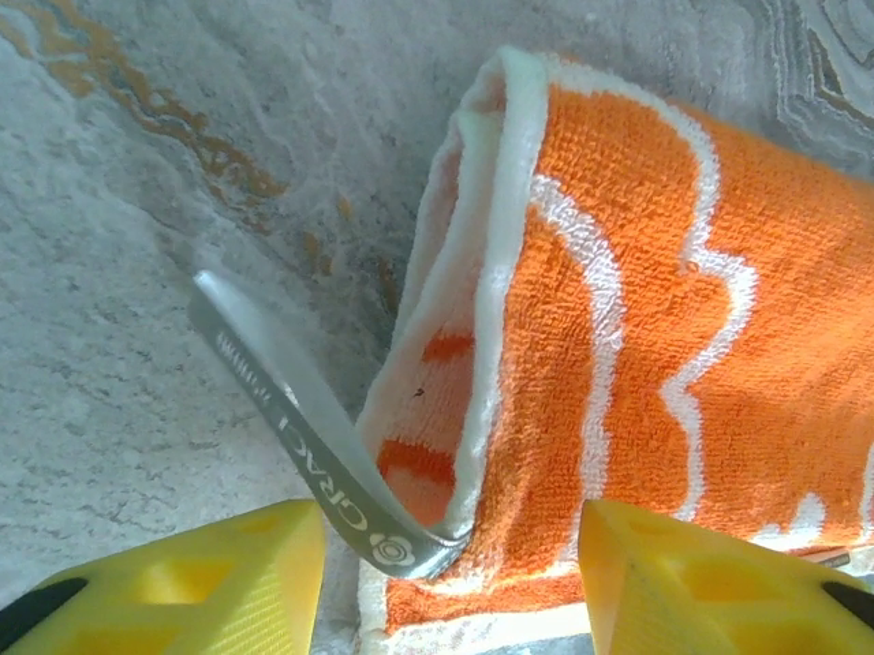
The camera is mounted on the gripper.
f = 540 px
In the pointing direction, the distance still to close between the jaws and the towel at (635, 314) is 2.4 cm.
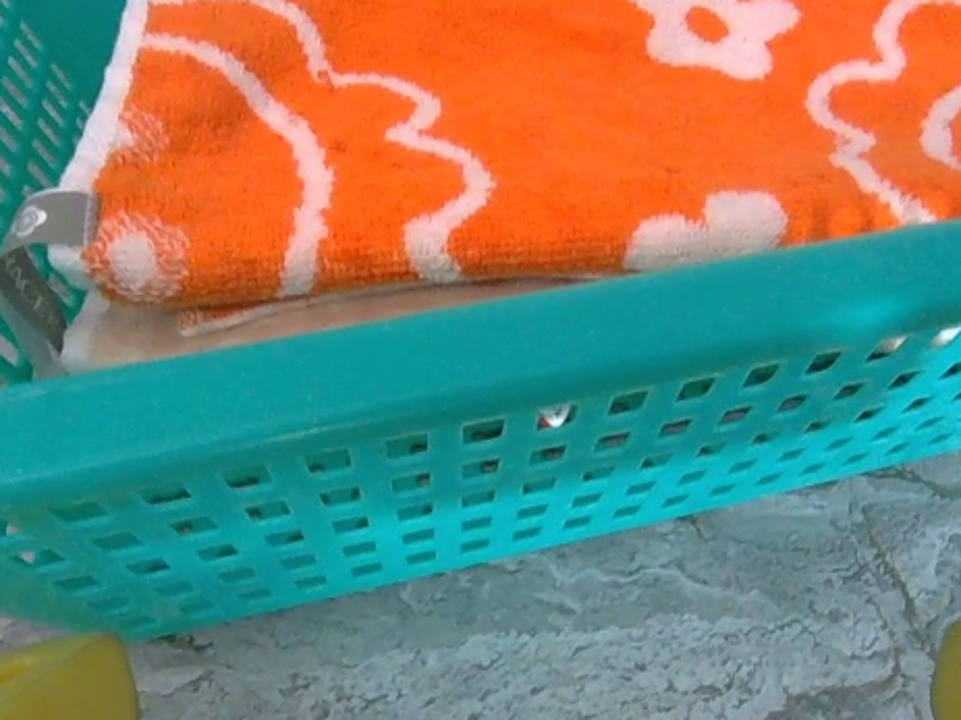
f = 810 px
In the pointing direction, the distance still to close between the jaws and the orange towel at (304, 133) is 11.9 cm.
